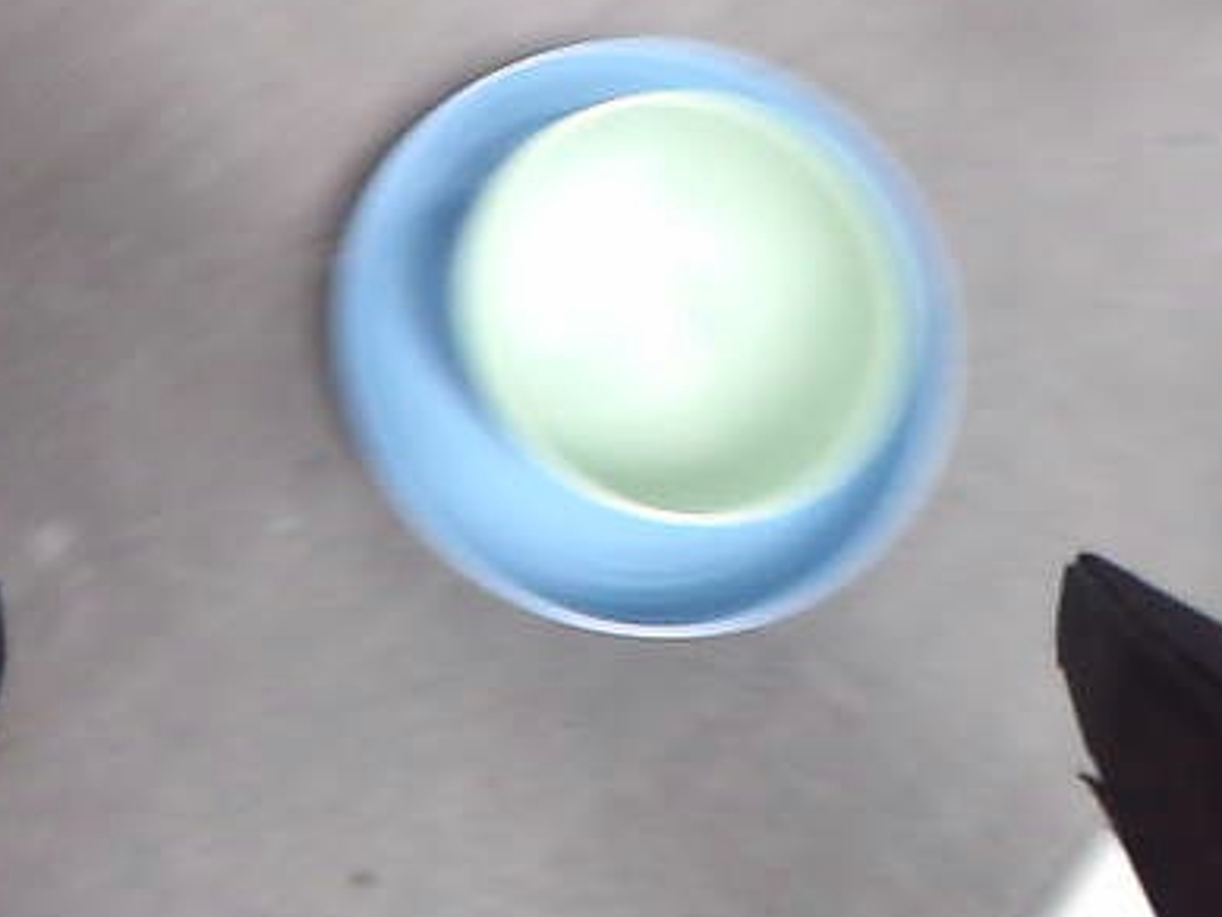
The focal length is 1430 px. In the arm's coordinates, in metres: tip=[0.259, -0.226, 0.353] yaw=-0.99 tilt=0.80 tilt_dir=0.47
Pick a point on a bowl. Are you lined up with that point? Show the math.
Bowl: pixel (678, 307)
Where the gripper would land if it went straight down: (419, 840)
Gap right in the image ~ 0.082 m
Gap up in the image ~ 0.169 m
Image right, in the arm's axes = (cos(yaw), sin(yaw)) = (cos(-0.99), sin(-0.99)) = (0.549, -0.836)
Image up, in the arm's axes = (-sin(yaw), cos(yaw)) = (0.836, 0.549)
Move = gap right * image right + gap up * image up = 0.082 * (0.549, -0.836) + 0.169 * (0.836, 0.549) = (0.186, 0.024) m
Target = tip + move = (0.259, -0.226) + (0.186, 0.024) = (0.445, -0.202) m
Length of the move = sqrt(0.186**2 + 0.024**2) = 0.188 m
Lined up (within 0.02 m)? 0.188 >= 0.02, so no
